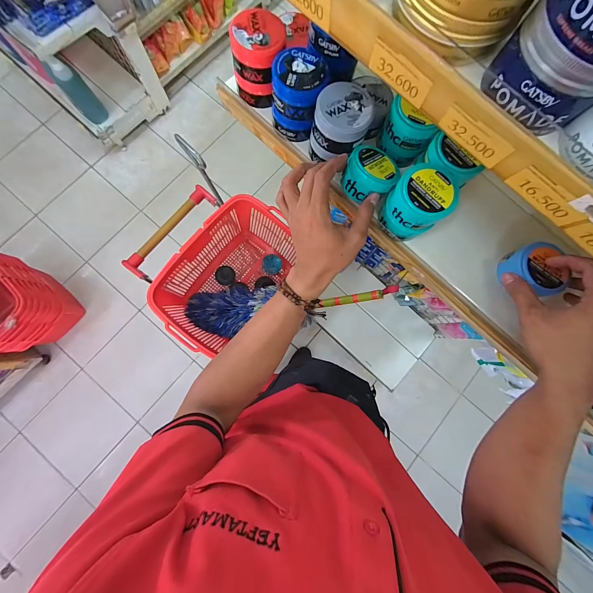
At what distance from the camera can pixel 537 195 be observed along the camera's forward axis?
0.193 m

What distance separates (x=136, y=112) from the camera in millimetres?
1595

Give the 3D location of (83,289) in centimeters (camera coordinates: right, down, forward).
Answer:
(-122.6, -4.2, 155.6)

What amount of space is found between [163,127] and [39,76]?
2.111 ft

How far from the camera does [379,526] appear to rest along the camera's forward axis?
0.762ft

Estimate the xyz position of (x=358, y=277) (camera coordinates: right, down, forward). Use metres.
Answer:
(0.327, -0.105, 1.449)

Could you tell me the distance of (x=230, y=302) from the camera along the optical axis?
725 mm

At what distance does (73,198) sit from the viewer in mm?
1605

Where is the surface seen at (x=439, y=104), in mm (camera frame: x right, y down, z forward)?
(100, -135, 191)

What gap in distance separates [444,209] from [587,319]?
0.175m

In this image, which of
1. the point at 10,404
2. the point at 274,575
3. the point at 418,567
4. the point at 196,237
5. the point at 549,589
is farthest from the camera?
the point at 10,404

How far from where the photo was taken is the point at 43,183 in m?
1.602

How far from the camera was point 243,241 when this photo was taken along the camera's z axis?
3.053 feet

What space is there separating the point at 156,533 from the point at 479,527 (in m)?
0.408

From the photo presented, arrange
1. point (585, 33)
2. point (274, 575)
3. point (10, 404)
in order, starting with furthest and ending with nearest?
point (10, 404) > point (274, 575) > point (585, 33)

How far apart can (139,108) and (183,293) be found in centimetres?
142.6

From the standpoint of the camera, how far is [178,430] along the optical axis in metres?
0.322

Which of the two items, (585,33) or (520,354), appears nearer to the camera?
(585,33)

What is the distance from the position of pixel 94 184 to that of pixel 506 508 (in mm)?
2175

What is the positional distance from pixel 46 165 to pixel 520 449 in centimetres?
239.5

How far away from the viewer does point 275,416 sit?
436 millimetres

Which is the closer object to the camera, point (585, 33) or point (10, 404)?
point (585, 33)

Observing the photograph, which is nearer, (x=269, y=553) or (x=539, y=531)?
(x=269, y=553)
